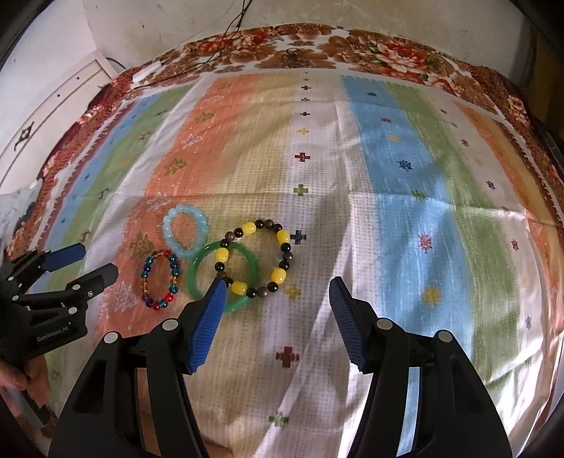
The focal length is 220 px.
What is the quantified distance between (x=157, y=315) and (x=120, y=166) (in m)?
0.30

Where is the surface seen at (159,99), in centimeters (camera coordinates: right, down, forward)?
(-33.8, -36.5, 45.0)

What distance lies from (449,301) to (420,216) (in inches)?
3.93

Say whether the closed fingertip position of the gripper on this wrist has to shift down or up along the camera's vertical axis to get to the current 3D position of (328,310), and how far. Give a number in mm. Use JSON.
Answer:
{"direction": "down", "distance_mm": 32}

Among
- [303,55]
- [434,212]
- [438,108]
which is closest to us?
[434,212]

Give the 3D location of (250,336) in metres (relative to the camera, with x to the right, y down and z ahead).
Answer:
(-0.026, 0.091, 0.171)

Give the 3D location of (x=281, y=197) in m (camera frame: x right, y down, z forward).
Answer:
(0.000, -0.037, 0.239)

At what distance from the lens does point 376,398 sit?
43mm

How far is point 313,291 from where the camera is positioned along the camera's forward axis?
0.606 feet

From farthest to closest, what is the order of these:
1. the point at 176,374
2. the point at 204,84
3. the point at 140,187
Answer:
the point at 204,84, the point at 140,187, the point at 176,374

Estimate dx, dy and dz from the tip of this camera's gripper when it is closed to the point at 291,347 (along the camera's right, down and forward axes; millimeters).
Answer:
(8, 62, 34)

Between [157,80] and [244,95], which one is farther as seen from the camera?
[157,80]

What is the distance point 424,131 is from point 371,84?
201mm

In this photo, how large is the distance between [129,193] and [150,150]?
0.336 ft

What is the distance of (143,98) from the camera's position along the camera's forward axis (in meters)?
0.48

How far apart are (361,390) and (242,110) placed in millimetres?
435

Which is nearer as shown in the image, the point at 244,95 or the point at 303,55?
the point at 244,95

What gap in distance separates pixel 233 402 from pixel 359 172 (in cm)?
28.0

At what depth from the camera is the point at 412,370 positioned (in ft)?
0.45

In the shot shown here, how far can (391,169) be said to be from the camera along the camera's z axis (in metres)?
0.25

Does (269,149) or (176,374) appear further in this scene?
(269,149)

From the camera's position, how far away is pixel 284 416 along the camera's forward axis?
0.420ft

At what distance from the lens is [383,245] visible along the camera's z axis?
7.83 inches

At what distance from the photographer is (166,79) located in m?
0.54

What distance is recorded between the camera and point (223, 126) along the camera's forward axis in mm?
328

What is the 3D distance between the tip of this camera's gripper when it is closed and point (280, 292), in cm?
6.1

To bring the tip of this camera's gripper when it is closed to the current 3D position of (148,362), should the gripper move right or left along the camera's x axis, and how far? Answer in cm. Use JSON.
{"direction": "left", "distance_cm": 4.5}
